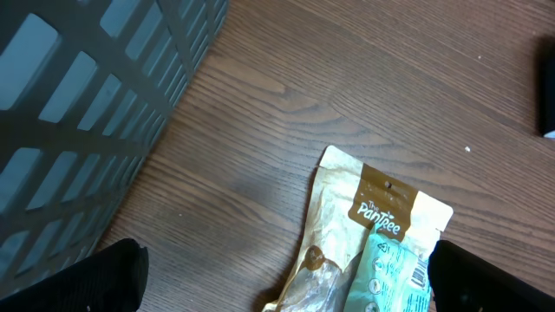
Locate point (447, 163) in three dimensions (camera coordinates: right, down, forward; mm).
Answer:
(189, 7, 315)

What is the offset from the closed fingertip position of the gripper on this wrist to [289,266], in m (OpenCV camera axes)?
(0.011, 0.078, 0.192)

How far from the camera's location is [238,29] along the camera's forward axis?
298mm

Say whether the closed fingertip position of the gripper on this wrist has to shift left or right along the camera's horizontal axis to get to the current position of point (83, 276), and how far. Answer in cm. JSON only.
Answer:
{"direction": "left", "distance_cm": 4.8}

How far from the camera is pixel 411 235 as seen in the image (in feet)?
0.964

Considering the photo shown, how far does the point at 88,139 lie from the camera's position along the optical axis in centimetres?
14.5

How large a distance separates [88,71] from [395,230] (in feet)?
0.933

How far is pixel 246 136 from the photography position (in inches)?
11.47

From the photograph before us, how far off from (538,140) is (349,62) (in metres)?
0.246

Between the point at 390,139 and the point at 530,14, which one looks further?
the point at 530,14

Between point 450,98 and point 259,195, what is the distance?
0.244 metres

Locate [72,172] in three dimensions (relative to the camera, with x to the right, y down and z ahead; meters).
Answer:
(-0.109, 0.008, 0.147)

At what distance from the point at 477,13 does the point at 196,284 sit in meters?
0.440

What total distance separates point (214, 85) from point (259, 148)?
8.0cm

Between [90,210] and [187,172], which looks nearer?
[90,210]

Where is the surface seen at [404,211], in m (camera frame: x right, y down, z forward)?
(0.132, 0.057, 0.296)

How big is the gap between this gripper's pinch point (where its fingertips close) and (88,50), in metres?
0.105

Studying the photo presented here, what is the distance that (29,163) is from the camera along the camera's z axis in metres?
0.111

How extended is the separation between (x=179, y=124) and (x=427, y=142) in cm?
26.9

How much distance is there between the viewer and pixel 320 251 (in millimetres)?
262

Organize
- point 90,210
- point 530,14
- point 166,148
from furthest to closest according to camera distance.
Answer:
1. point 530,14
2. point 166,148
3. point 90,210

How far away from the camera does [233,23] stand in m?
0.298

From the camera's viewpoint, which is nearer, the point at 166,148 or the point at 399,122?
the point at 166,148

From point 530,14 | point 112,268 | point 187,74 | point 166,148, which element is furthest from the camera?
point 530,14

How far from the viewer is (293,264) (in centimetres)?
28.8

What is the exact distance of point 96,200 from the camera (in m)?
0.204

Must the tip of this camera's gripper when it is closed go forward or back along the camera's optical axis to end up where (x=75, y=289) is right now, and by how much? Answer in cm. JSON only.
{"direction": "back", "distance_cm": 2.9}
